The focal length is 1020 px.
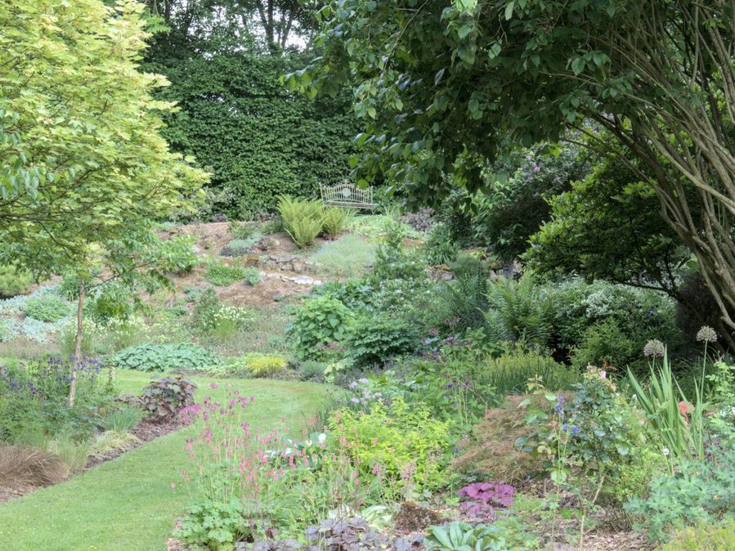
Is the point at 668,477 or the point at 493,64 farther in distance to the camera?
the point at 493,64

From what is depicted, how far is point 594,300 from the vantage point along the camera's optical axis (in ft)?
39.4

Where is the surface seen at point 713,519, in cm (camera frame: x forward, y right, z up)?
(499, 169, -119)

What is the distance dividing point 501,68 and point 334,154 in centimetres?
1896

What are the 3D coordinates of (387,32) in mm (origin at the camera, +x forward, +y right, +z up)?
(6751, 137, 1622)

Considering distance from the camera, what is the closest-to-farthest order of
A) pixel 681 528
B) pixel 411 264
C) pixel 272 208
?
1. pixel 681 528
2. pixel 411 264
3. pixel 272 208

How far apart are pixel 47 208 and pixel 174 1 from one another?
20.5 metres

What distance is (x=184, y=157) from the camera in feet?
32.4

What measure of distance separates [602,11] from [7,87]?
471 cm

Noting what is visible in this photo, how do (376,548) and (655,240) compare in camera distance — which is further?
(655,240)

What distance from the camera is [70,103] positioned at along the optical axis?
28.5 ft

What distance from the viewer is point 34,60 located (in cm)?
850

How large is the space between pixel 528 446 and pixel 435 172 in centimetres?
257

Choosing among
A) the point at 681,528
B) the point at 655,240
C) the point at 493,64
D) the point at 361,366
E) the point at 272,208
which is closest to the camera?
the point at 681,528

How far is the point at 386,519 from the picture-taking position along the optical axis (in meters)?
5.99

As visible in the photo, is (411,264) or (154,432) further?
(411,264)

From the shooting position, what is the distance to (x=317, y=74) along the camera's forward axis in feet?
24.3

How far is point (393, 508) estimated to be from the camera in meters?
6.18

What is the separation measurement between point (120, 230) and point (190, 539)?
3798mm

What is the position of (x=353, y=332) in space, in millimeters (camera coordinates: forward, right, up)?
(12935, -173, -714)

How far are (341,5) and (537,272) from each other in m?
4.93

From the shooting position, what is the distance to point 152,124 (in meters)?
9.36

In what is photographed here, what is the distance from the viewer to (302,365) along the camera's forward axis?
13985 mm
